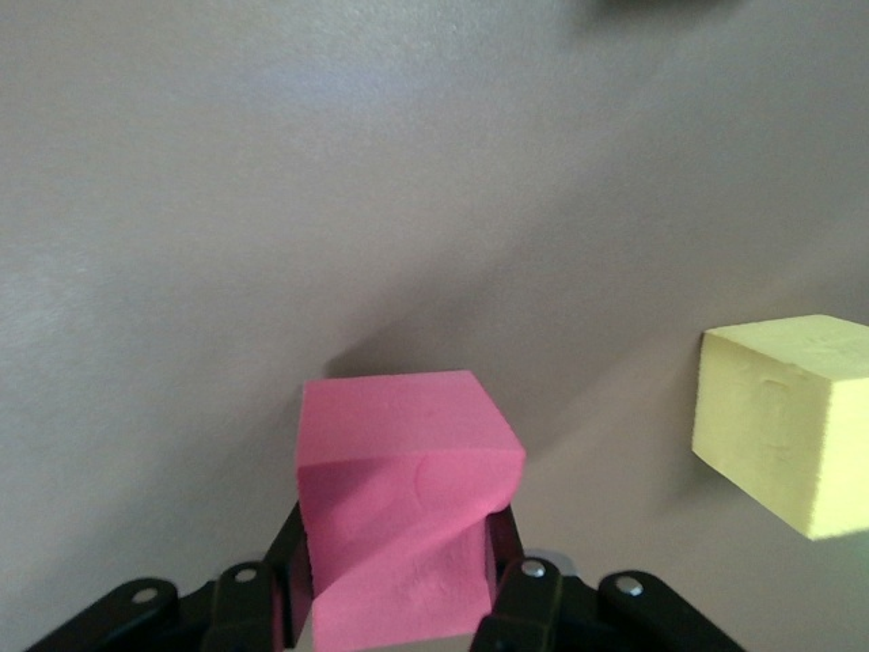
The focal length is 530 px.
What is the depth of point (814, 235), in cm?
21.6
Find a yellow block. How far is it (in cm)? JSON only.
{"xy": [782, 397], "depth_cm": 18.2}
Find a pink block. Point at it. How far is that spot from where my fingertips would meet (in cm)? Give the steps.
Where the fingertips would meet: pixel (402, 519), depth ≈ 16.4 cm
Pink block: pixel (405, 458), depth ≈ 12.7 cm
Ahead = object depth - fingertip depth = 12.7 - 16.4 = -3.7 cm
Right of the fingertips ≈ 0.3 cm
Down from the fingertips ≈ -2.8 cm
Total distance = sqrt(ahead^2 + right^2 + down^2) = sqrt((-3.7)^2 + 0.3^2 + (-2.8)^2) = 4.6 cm
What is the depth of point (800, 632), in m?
0.285
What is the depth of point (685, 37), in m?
0.182
